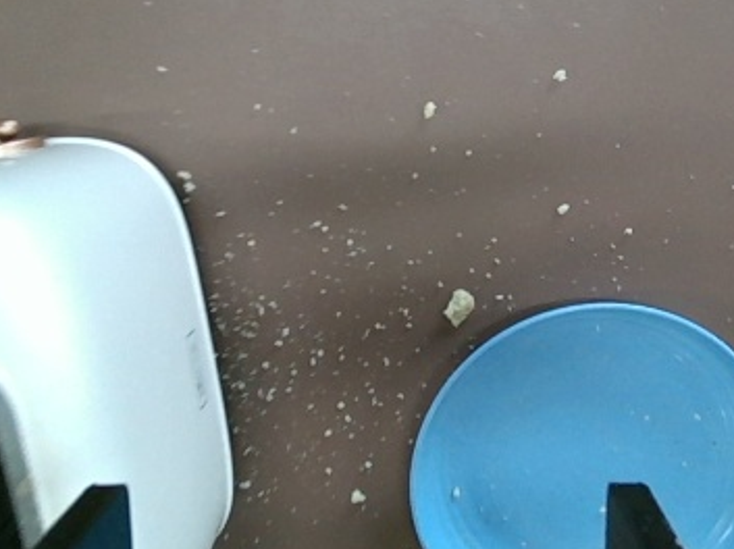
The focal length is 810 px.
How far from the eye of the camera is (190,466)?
1.223ft

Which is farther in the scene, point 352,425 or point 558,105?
point 352,425

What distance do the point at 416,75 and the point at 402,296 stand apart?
116mm

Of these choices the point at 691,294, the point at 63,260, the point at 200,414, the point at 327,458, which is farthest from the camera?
the point at 327,458

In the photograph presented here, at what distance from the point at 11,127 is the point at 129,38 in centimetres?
7.3

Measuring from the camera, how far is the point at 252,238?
42.4 centimetres

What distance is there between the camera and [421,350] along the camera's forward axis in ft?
1.44

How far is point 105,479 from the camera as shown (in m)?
0.29

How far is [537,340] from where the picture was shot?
1.382ft

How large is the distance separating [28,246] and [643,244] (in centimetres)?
29.7

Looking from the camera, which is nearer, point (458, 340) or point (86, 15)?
point (86, 15)

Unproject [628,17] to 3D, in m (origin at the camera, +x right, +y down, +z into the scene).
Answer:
(0.132, -0.129, 0.388)

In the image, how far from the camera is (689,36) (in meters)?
0.39

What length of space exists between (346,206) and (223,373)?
11.2 cm

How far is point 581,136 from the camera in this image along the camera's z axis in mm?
405

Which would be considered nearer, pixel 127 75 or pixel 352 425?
pixel 127 75

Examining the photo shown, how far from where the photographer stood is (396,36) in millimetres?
395

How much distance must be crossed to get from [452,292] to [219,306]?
12.3 centimetres

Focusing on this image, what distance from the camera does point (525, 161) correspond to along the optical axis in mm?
409

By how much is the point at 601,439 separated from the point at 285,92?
251mm

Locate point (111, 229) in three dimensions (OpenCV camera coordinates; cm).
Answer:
(-10.1, -1.8, 32.6)

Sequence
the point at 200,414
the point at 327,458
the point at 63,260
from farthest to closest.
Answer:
the point at 327,458 → the point at 200,414 → the point at 63,260

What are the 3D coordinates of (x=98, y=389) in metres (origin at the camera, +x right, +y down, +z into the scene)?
(-0.093, 0.039, 0.291)
